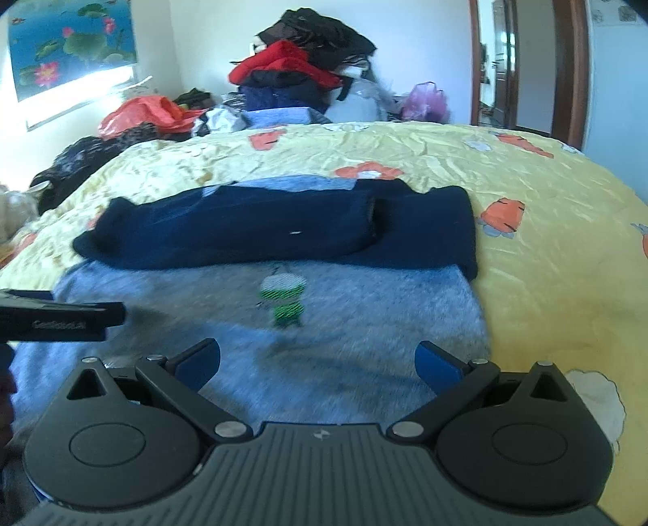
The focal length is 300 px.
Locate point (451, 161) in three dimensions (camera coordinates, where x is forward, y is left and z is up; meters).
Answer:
(0.435, -0.214, 0.178)

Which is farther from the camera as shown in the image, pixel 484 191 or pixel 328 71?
pixel 328 71

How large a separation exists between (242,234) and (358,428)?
24.1 cm

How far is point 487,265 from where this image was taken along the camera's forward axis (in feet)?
0.751

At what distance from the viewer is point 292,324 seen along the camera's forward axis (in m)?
0.198

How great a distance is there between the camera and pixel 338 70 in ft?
5.427

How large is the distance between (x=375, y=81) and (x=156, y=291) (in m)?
2.349

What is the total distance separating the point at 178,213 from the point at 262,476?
1.153 ft

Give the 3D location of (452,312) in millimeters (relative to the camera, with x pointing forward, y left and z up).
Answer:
(191, -90, -28)

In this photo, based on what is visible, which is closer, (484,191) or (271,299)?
(271,299)

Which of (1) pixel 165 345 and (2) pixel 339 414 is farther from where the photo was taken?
(1) pixel 165 345

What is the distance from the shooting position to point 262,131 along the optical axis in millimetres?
695

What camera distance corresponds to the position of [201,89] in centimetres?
238.4

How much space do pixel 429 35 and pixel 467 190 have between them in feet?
7.126

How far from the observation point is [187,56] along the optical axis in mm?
2194

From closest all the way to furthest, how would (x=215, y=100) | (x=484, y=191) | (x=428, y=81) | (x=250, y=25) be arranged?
1. (x=484, y=191)
2. (x=428, y=81)
3. (x=250, y=25)
4. (x=215, y=100)

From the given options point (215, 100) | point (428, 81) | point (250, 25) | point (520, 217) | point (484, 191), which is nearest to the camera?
point (520, 217)

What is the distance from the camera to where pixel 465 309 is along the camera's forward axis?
0.612 ft

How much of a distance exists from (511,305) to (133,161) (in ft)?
2.593

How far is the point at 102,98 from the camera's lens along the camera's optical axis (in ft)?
5.337

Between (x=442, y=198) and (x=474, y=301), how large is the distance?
5.77 inches

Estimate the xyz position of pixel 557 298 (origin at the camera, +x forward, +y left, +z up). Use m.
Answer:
(0.186, -0.191, -0.023)

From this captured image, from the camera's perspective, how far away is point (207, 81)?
233.4 cm
